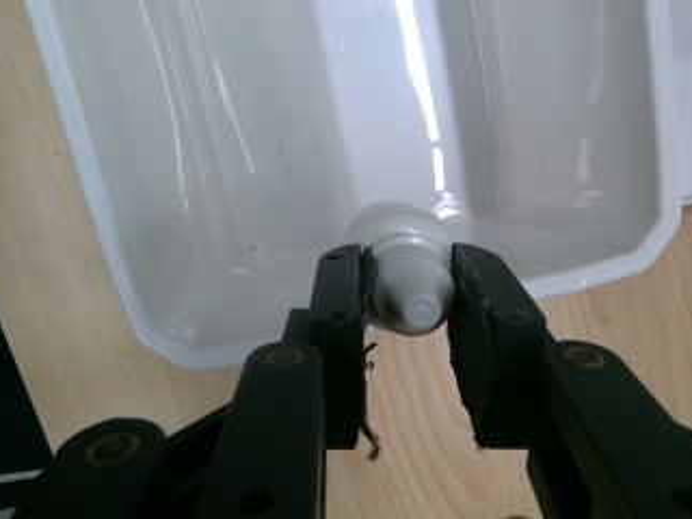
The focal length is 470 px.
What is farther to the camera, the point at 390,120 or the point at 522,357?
the point at 390,120

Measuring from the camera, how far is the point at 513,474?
300 mm

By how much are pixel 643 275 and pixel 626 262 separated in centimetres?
16.3

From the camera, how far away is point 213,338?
0.157 m

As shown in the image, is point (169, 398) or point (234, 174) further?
point (169, 398)

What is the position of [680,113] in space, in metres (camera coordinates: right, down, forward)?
(0.176, -0.077, 0.238)

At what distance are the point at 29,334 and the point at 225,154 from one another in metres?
0.154

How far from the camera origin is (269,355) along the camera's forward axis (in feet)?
0.241

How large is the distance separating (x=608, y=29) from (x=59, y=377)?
0.323 m

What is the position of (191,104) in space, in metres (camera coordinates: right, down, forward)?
(-0.082, -0.082, 0.253)

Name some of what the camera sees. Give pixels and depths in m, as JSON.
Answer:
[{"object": "tub", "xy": [236, 163], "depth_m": 0.260}, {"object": "small white bottle", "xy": [403, 254], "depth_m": 0.105}]

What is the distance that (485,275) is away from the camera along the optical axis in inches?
3.62

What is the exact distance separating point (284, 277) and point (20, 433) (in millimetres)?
274

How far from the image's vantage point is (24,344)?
0.912 feet

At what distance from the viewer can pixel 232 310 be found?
0.190 meters

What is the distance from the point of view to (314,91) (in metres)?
0.254

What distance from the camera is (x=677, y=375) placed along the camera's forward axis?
0.291m
